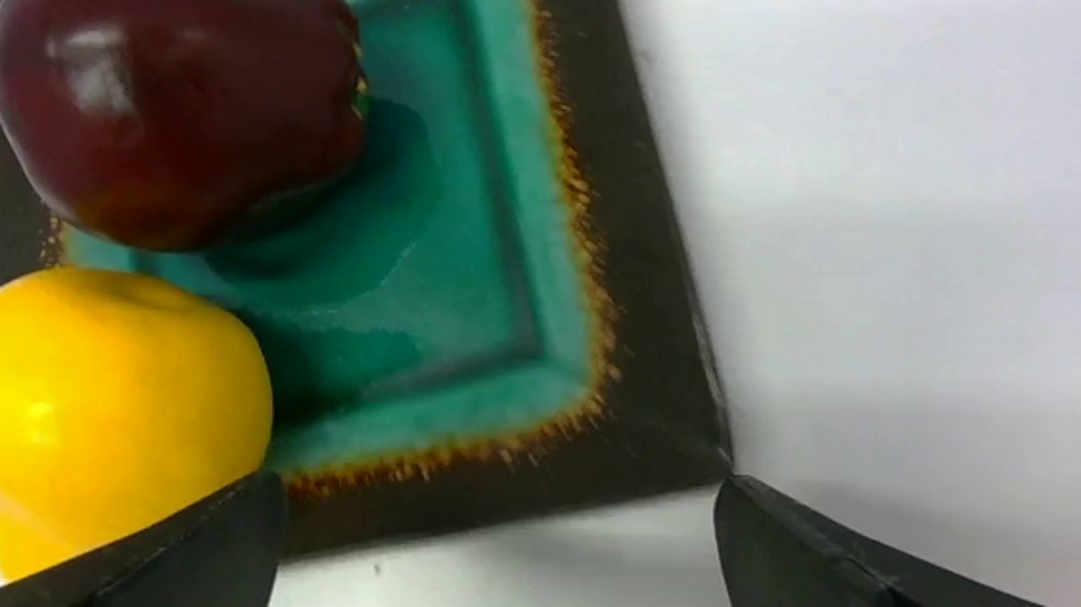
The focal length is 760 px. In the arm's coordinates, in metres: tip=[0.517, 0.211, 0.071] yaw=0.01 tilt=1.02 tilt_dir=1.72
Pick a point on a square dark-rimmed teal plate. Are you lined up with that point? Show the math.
Square dark-rimmed teal plate: at (476, 324)
Going straight down, the gripper lands at: (536, 491)
Gap right in the picture ≈ -0.017 m
Gap up in the picture ≈ 0.044 m
Picture right, in the arm's axes = (cos(yaw), sin(yaw)) = (cos(0.01), sin(0.01)) = (1.000, 0.010)
Picture up, in the arm's axes = (-sin(yaw), cos(yaw)) = (-0.010, 1.000)
Move = gap right · picture right + gap up · picture up = -0.017 · (1.000, 0.010) + 0.044 · (-0.010, 1.000) = (-0.017, 0.044) m
New position = tip + move = (0.517, 0.211) + (-0.017, 0.044) = (0.500, 0.255) m
Distance to move = √((-0.017)² + 0.044²) = 0.047 m
Lined up (within 0.02 m)? 0.047 ≥ 0.02, so no
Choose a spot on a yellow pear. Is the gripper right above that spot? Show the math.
Yellow pear: at (110, 395)
Going straight down, the gripper lands at: (536, 491)
Gap right in the picture ≈ -0.088 m
Gap up in the picture ≈ 0.022 m
Picture right, in the arm's axes = (cos(yaw), sin(yaw)) = (cos(0.01), sin(0.01)) = (1.000, 0.010)
Picture up, in the arm's axes = (-sin(yaw), cos(yaw)) = (-0.010, 1.000)
Move = gap right · picture right + gap up · picture up = -0.088 · (1.000, 0.010) + 0.022 · (-0.010, 1.000) = (-0.088, 0.021) m
New position = tip + move = (0.517, 0.211) + (-0.088, 0.021) = (0.429, 0.232) m
Distance to move = √((-0.088)² + 0.021²) = 0.090 m
Lined up (within 0.02 m)? 0.090 ≥ 0.02, so no
